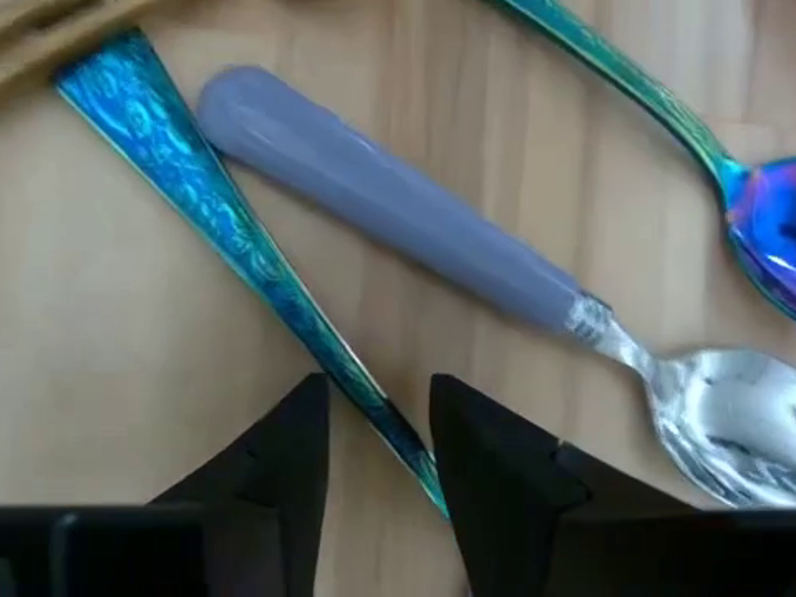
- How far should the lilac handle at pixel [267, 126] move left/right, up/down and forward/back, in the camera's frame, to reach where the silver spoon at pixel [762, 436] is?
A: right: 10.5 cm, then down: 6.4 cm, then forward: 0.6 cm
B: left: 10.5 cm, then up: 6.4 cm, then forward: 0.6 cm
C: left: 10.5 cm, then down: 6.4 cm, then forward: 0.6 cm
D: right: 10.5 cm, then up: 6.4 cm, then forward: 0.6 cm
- A
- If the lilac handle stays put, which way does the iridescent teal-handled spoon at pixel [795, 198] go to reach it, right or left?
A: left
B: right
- A
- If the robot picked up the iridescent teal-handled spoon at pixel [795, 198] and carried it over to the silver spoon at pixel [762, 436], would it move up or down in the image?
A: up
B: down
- B
